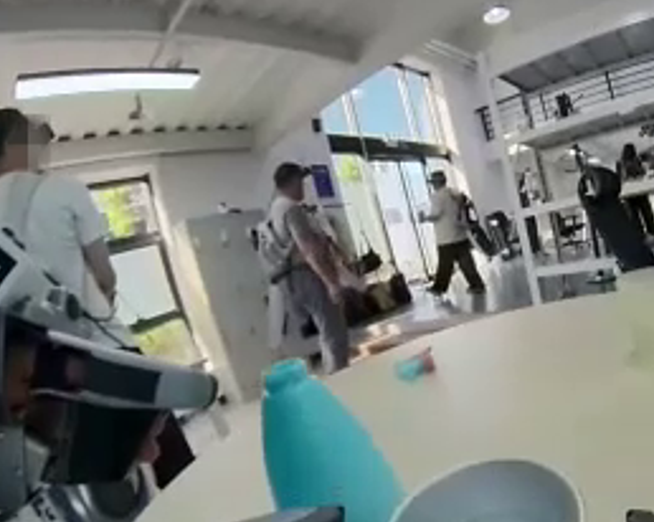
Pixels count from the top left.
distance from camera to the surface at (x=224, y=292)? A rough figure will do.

13 feet.

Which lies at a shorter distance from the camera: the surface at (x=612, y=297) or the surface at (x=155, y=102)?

The surface at (x=612, y=297).

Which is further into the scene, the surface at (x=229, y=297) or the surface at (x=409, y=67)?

The surface at (x=409, y=67).

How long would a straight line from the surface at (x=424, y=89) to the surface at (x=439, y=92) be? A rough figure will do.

1 foot.

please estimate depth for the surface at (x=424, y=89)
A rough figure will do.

23 feet.

